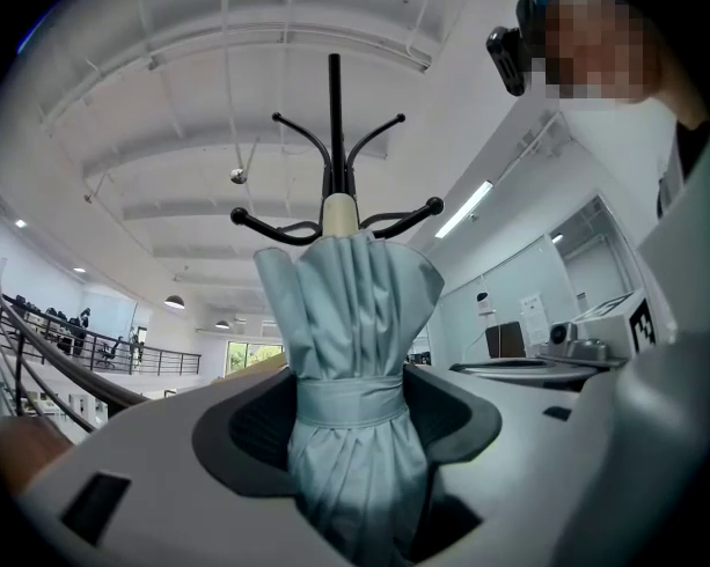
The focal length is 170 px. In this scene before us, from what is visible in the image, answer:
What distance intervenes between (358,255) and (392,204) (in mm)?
2121

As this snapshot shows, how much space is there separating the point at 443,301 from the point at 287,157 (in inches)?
149.92

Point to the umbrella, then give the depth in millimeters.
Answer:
(351, 303), 75 millimeters

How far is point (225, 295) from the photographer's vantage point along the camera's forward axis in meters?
4.711

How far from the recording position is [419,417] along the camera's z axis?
0.215ft

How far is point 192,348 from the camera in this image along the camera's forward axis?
4301 millimetres

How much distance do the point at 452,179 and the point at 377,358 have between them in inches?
53.42

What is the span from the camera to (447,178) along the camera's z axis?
105.2 centimetres

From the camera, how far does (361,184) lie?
7.895 ft

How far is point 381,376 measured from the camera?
0.236 ft

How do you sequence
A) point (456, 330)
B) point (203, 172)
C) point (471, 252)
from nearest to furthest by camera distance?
1. point (203, 172)
2. point (471, 252)
3. point (456, 330)

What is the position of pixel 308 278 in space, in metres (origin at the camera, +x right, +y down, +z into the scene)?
(-0.021, -0.002, 0.078)

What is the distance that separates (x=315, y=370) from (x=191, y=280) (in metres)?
5.895

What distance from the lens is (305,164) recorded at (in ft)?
6.911

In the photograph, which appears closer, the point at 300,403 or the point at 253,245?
the point at 300,403

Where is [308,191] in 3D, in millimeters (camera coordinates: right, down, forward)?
(-733, -1482, 2568)

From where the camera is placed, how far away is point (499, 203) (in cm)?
190.8

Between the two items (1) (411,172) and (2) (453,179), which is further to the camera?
(1) (411,172)
